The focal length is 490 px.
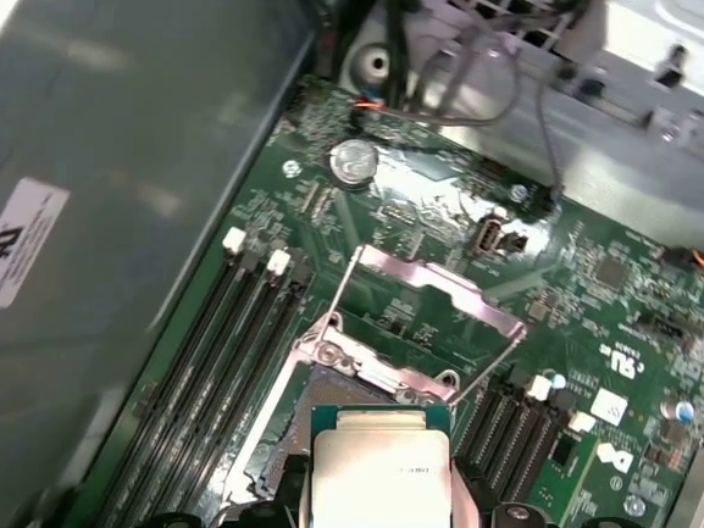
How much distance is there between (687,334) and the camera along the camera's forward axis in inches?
8.11

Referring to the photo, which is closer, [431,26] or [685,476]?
[685,476]

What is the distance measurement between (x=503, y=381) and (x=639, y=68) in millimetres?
118

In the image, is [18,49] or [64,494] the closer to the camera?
[18,49]

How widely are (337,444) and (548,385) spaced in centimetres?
9.1

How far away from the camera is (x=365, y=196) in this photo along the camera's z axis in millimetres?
214

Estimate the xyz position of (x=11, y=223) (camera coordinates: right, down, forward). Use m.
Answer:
(-0.070, -0.008, 0.098)

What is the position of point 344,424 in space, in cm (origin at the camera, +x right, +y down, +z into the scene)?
(-0.2, 5.1, 15.2)

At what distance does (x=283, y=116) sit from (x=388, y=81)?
0.05 metres

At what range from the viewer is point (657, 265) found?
21.2cm

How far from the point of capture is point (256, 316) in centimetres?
20.5

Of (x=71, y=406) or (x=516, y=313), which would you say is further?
(x=516, y=313)

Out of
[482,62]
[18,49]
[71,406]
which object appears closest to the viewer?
[18,49]

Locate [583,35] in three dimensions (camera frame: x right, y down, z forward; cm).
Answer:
(7.3, -7.2, 15.2)

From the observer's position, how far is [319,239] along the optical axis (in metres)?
0.21

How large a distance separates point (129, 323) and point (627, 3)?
19.2 cm

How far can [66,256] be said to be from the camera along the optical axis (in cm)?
12.1

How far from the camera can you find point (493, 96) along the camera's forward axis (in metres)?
0.23

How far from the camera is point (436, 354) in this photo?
207 mm

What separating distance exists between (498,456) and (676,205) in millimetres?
145

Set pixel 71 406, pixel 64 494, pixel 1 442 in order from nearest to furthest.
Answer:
pixel 1 442 → pixel 71 406 → pixel 64 494

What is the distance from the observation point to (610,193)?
0.23 metres

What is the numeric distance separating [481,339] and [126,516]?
16.7 centimetres
